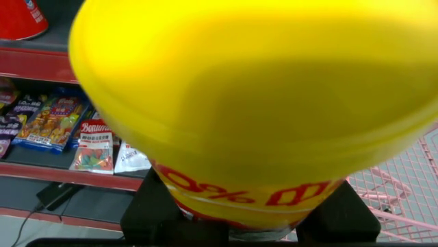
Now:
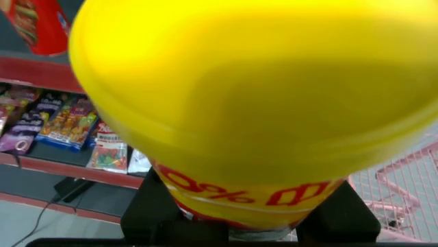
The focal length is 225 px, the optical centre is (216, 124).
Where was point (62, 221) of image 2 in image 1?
[47, 231]
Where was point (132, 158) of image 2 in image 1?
[118, 158]
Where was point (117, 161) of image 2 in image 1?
[102, 162]
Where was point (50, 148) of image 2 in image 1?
[30, 151]
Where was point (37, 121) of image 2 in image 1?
[14, 124]
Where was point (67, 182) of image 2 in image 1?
[51, 189]
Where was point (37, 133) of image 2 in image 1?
[14, 136]
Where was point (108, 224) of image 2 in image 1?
[98, 231]
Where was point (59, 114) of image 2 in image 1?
[39, 116]
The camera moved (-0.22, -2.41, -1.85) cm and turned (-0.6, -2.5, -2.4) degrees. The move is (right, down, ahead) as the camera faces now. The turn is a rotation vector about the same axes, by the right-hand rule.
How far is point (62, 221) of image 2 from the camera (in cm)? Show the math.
In image 1: (47, 231)
Lens distortion: small
With the camera's turn undone = (47, 231) rotated by (0.6, 2.5, 2.4) degrees = (59, 218)
Disparity in x = 59 - 62 = -3 px, too small to triangulate
Depth ≈ 106.0 cm
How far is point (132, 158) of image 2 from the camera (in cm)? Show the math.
In image 1: (118, 158)
Lens distortion: small
With the camera's turn undone = (118, 158) rotated by (0.6, 2.5, 2.4) degrees = (128, 151)
Disparity in y = 151 - 158 = -7 px, too small to triangulate
Depth ≈ 68.2 cm
